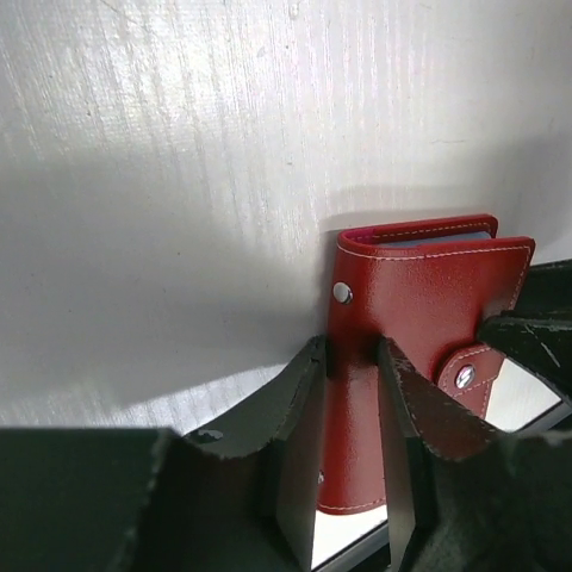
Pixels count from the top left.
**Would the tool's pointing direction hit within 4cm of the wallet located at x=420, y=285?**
Yes.

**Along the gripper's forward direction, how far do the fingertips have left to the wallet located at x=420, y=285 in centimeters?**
1.2cm.

